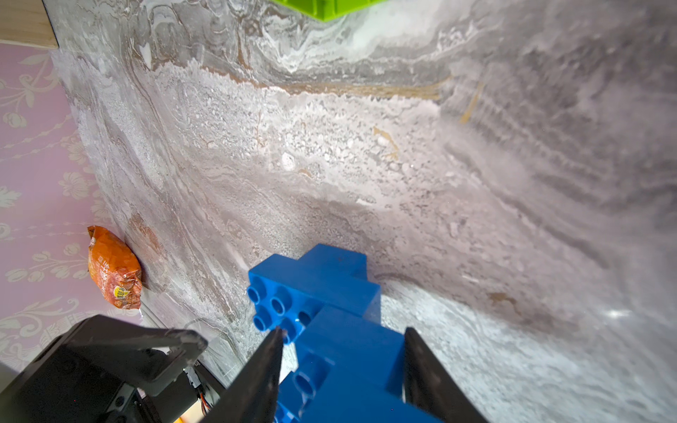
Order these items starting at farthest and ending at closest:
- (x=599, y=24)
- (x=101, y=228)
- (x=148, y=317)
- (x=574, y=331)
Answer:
(x=148, y=317)
(x=101, y=228)
(x=574, y=331)
(x=599, y=24)

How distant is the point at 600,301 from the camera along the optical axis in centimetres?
7.6

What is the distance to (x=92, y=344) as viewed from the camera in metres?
0.140

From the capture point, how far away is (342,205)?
12.6cm

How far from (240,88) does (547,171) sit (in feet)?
0.514

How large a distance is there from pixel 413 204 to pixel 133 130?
329 millimetres

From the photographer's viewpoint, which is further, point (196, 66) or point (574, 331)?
point (196, 66)

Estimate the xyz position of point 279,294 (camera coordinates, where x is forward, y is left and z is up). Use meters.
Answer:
(0.111, 0.028, -0.038)

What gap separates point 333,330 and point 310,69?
4.21 inches

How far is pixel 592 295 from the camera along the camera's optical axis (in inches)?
3.03

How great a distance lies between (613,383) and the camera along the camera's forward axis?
0.080m

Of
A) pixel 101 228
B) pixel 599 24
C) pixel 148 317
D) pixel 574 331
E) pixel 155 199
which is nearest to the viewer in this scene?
pixel 599 24

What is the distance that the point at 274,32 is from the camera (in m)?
0.120

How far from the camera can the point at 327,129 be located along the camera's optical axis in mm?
118

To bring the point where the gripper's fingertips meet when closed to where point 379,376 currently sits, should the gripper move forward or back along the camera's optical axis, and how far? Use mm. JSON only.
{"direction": "back", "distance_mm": 26}

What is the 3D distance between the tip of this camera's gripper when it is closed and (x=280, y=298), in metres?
0.032

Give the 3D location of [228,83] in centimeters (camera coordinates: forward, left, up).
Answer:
(15.2, 7.1, 7.4)

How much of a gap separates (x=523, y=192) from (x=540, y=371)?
68 millimetres

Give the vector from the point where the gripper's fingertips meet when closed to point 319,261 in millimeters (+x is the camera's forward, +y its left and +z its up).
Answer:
(30, 11, 24)

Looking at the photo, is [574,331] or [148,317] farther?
[148,317]

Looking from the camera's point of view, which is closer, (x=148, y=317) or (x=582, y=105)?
(x=582, y=105)

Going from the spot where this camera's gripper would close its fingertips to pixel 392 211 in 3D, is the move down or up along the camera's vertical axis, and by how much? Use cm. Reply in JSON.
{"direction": "up", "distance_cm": 4.9}

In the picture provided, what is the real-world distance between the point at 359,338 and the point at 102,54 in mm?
380

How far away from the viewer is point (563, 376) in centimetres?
8.9

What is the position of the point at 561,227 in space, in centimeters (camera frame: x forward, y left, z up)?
(7.7, -7.2, -0.6)

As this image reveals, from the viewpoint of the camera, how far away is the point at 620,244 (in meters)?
0.070

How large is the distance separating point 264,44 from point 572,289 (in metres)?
0.165
